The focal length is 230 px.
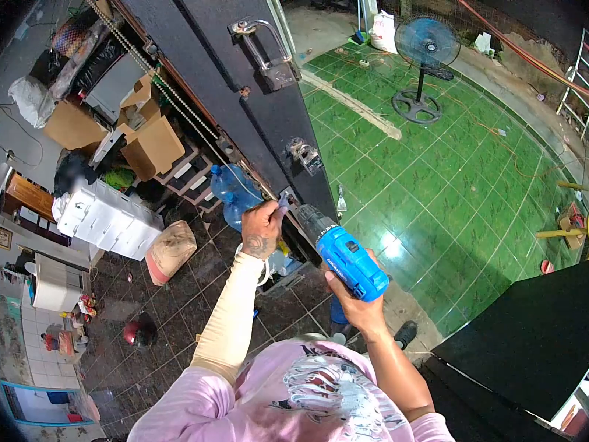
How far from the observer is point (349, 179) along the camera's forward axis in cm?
160.5

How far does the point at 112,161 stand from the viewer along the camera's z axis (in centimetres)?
132.9

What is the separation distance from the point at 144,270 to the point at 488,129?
360.2 cm

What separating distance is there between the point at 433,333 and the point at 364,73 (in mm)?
2418

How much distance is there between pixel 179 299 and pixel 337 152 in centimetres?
175.5

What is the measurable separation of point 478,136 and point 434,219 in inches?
40.57

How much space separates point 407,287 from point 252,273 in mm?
1196

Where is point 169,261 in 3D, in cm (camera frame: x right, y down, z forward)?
(-99.6, 31.5, 159.3)

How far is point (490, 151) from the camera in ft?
4.37

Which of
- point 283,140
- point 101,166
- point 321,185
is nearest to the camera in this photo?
point 283,140

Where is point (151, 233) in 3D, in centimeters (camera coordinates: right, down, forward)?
(-130.6, 10.8, 176.8)

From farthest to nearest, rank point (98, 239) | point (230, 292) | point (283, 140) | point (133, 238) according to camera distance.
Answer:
point (133, 238), point (98, 239), point (230, 292), point (283, 140)

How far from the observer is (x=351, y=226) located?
1493mm

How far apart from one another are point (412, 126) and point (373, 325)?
5.986 ft

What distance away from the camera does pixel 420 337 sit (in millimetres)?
1094

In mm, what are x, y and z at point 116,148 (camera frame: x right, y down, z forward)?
(-1377, -566, 1288)

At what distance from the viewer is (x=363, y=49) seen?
215.0 cm

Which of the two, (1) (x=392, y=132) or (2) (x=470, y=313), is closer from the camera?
(2) (x=470, y=313)

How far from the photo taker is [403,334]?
1.10m

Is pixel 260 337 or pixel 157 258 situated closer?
pixel 260 337

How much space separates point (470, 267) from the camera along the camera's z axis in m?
1.18

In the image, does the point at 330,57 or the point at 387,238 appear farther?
the point at 330,57

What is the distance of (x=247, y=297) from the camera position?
1.267 feet
